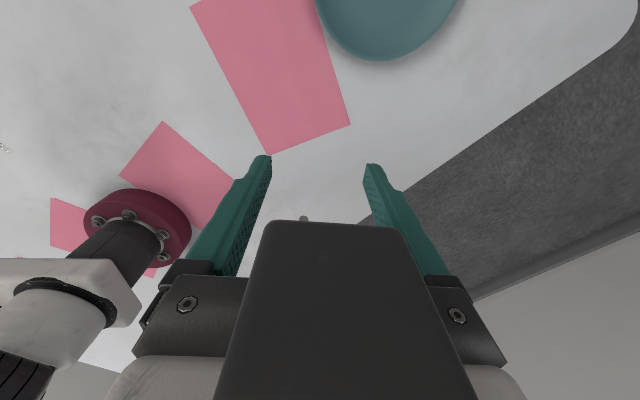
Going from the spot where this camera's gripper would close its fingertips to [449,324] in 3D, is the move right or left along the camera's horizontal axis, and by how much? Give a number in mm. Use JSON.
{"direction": "right", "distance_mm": 33}

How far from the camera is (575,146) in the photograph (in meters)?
1.197

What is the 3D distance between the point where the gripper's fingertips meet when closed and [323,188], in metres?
0.267

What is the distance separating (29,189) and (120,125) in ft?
0.824

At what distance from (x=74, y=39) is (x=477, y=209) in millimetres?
1729

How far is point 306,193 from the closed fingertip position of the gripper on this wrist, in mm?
273

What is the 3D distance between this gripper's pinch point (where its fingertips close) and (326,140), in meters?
0.230

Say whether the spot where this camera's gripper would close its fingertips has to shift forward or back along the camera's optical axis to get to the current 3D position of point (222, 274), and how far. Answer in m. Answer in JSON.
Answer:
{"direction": "back", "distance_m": 0.088}

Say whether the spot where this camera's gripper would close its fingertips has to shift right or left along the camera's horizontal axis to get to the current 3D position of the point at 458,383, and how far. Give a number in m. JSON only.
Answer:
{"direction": "right", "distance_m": 0.018}

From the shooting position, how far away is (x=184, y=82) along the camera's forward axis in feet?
1.091

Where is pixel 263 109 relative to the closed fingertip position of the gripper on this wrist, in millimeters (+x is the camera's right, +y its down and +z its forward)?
(-86, -118, 186)

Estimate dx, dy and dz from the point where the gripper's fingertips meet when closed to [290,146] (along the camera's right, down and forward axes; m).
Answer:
(-0.049, -0.068, 0.219)

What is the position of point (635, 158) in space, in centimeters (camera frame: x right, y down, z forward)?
(171.1, -22.5, 124.0)

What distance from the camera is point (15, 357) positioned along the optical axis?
0.252 metres

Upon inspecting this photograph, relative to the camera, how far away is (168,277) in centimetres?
6.9

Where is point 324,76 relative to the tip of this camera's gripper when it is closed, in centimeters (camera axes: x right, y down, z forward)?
(0.8, -15.6, 16.3)

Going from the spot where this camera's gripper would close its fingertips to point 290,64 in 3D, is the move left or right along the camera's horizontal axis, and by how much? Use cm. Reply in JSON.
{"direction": "left", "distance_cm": 4.0}

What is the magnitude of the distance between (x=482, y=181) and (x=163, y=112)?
150.7cm

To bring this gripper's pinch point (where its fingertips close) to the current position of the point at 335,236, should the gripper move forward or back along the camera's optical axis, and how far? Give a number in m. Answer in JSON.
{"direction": "back", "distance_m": 0.120}

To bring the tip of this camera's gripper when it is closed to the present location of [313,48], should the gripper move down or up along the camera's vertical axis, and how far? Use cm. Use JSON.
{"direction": "up", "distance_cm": 18.5}
